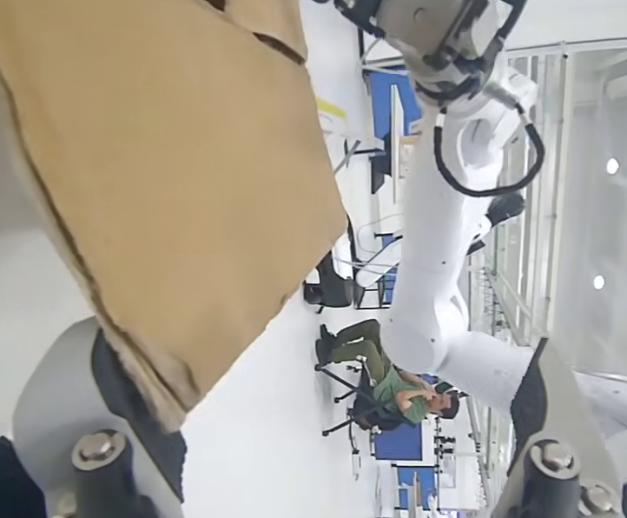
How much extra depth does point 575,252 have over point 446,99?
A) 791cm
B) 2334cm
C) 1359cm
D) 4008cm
A

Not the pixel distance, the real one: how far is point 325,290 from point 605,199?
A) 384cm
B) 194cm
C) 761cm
C

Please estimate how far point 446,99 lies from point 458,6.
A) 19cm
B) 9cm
B

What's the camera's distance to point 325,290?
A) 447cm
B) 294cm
B

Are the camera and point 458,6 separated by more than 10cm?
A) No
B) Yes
B

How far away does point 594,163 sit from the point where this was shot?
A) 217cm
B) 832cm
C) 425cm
B

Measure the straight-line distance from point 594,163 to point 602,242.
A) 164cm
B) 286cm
A

